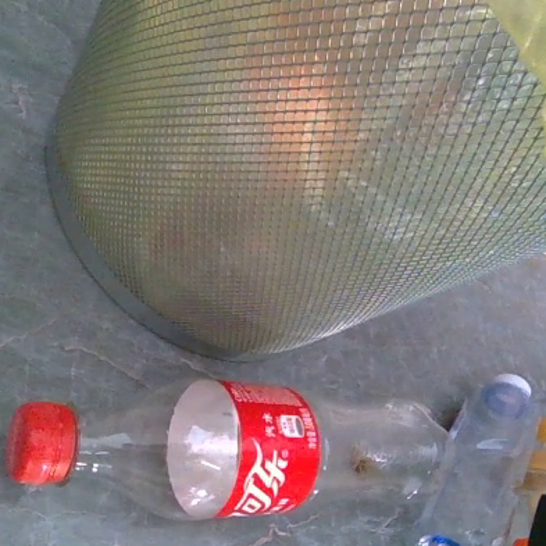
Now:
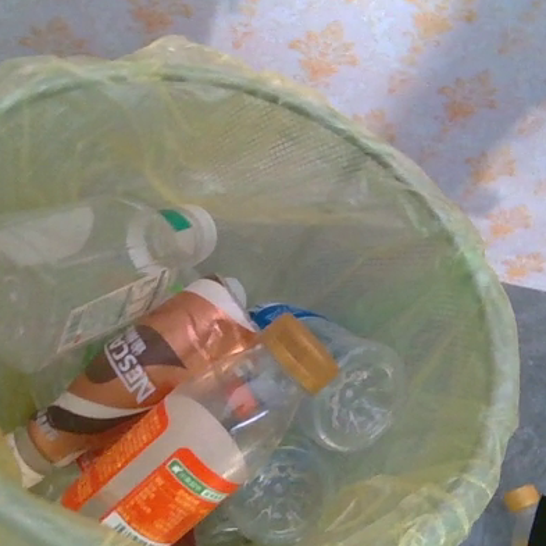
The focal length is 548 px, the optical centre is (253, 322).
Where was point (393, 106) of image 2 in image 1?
out of view
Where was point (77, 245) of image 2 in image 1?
out of view
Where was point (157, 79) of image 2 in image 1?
out of view
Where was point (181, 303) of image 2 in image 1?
out of view
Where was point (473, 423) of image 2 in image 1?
out of view
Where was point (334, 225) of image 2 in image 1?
out of view
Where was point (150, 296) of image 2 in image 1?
out of view
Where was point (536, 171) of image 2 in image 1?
out of view
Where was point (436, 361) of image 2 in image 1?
out of view
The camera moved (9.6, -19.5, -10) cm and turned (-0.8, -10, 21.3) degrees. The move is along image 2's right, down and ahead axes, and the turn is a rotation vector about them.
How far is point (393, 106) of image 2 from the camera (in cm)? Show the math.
Same point in image 1: out of view, so can't triangulate
Depth by eye ≈ 49.9 cm
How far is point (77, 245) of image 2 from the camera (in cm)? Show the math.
Same point in image 1: out of view, so can't triangulate
Depth by eye ≈ 26.9 cm
